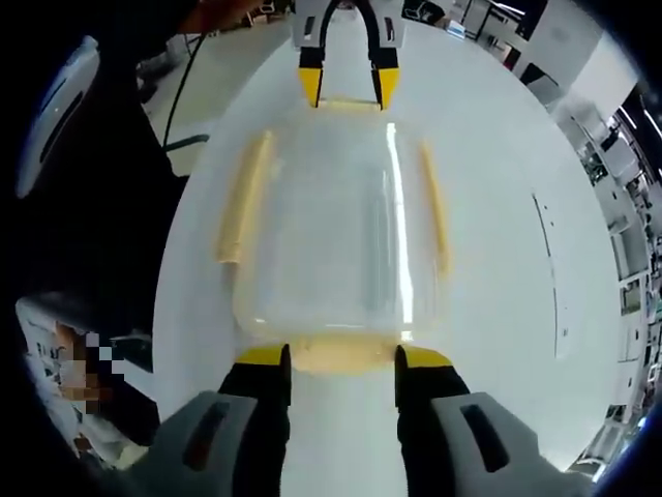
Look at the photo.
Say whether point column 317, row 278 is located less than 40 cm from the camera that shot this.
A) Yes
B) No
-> A
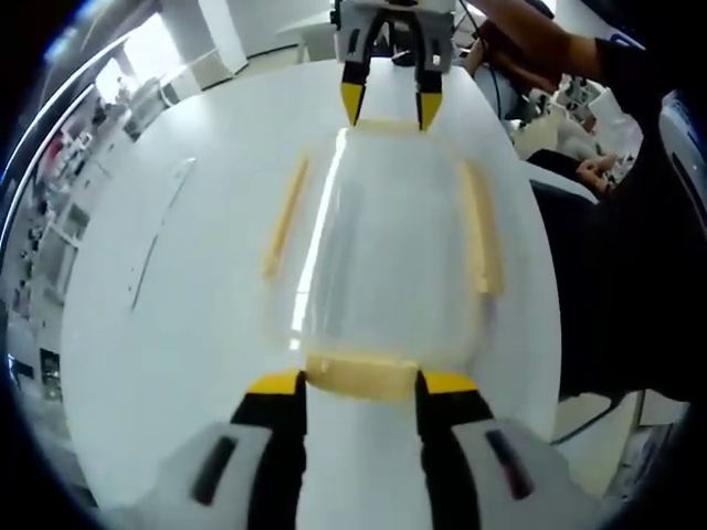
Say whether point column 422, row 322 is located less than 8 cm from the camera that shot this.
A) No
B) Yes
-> A
